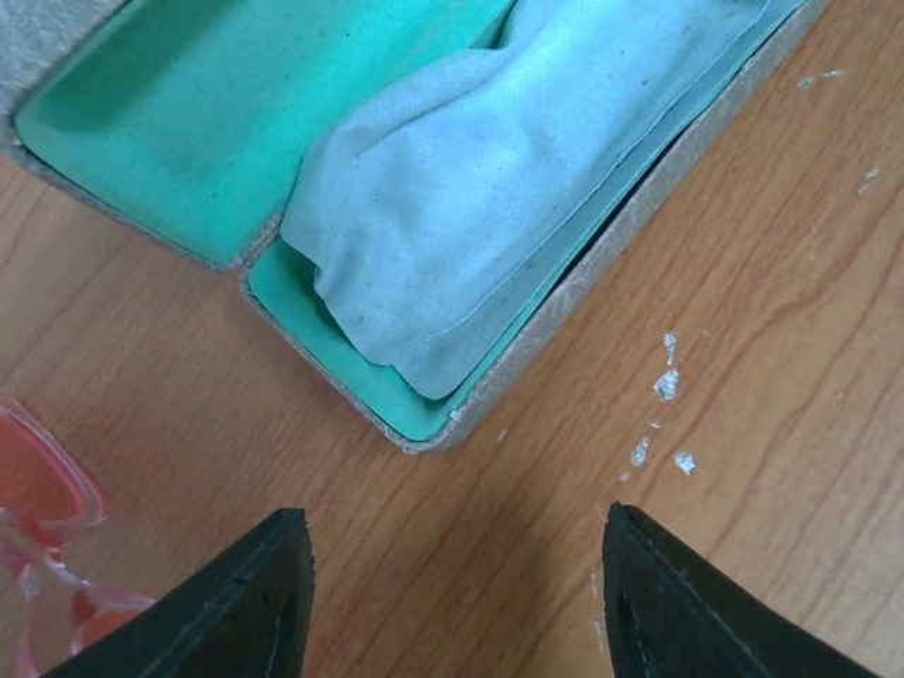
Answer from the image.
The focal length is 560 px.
Operator: Current distance from fingertips to the cloth at (434, 204) in inches?
Robot: 3 in
